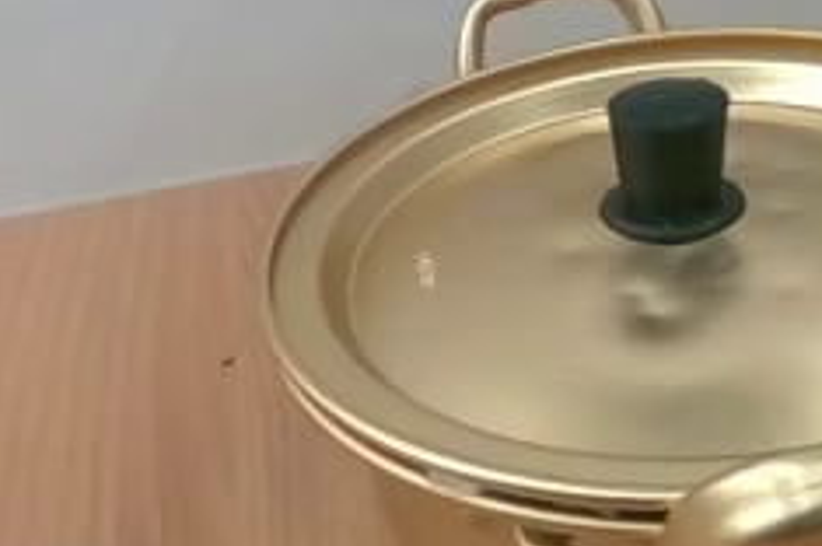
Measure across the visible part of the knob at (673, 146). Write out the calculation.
Real size ≈ 3.2 cm
Edges: (673, 78), (673, 243)
Size in pixels = 243 - 78 = 165 px
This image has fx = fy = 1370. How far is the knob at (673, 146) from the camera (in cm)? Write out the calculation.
Depth = focal length * real size / size in pixels = 1370 * 3.2 / 165 = 26.6 cm
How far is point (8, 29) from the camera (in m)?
0.467
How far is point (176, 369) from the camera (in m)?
0.403
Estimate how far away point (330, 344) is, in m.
0.269
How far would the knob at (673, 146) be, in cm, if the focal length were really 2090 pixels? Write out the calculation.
Depth = focal length * real size / size in pixels = 2090 * 3.2 / 165 = 40.5 cm
